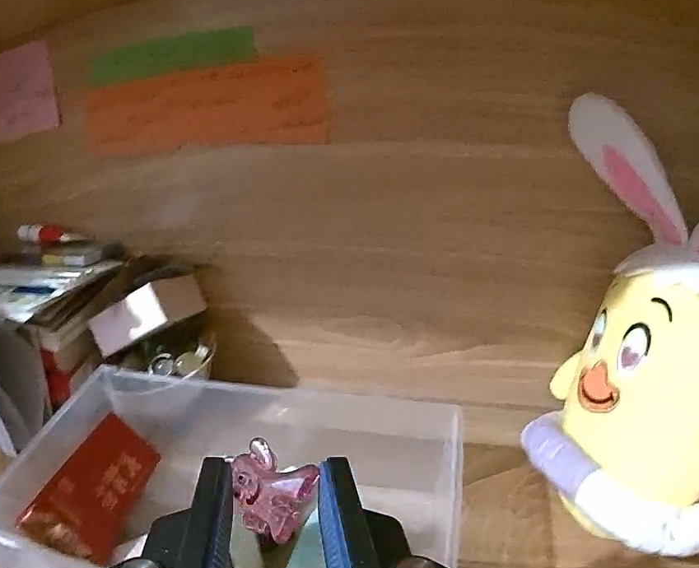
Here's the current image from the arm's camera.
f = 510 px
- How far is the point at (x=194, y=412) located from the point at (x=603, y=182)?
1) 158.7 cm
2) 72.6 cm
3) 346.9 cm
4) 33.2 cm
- 4
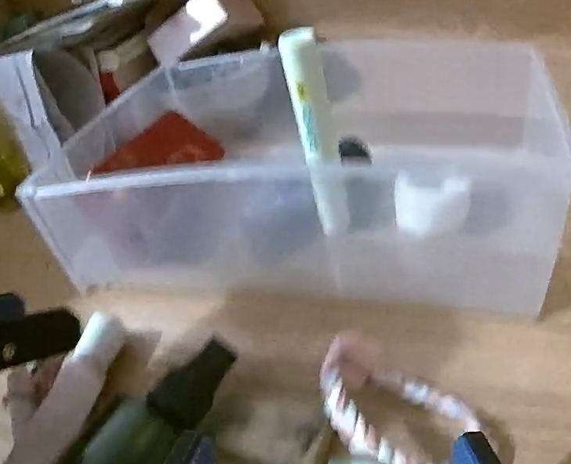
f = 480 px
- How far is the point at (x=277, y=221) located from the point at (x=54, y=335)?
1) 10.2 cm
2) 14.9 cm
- 1
